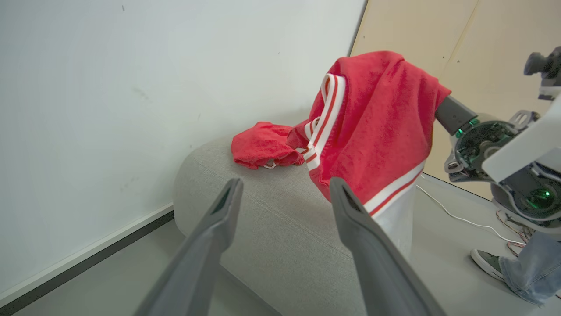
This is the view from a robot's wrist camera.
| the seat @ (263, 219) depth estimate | 42.7cm. |
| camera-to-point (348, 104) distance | 21.7cm. |
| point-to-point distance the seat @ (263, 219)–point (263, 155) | 12.9cm. |
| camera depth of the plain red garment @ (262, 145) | 45.5cm. |
